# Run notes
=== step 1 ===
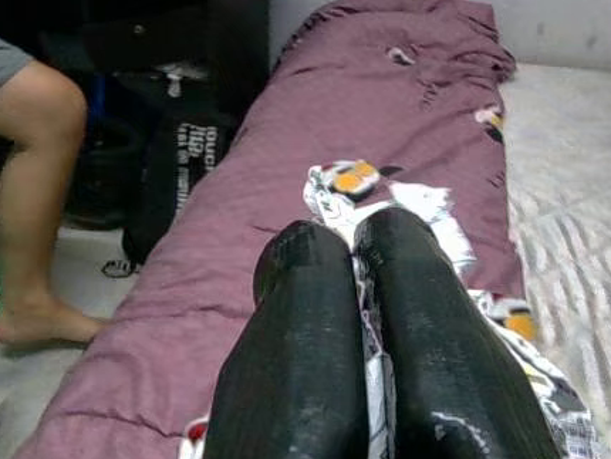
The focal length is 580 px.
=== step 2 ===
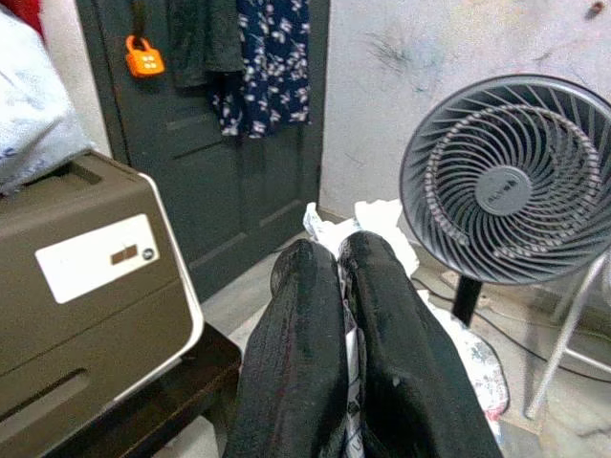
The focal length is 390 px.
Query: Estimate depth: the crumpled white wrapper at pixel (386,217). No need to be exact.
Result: about 11 centimeters
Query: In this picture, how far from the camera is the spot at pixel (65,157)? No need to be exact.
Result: about 42 centimeters
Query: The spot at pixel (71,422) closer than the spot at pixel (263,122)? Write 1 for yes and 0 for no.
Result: 1
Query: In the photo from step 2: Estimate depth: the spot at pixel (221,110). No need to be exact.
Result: about 100 centimeters
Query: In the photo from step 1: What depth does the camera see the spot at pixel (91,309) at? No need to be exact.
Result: about 117 centimeters
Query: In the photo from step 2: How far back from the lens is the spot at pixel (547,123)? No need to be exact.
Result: about 43 centimeters
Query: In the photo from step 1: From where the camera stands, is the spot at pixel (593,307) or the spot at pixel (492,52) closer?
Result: the spot at pixel (593,307)
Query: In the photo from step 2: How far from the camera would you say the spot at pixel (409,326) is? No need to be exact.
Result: about 6 centimeters
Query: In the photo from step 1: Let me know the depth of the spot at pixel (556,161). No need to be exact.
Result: about 90 centimeters
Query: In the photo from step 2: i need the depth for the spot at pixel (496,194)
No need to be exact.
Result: about 47 centimeters
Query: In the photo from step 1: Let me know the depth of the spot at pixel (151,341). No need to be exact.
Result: about 55 centimeters
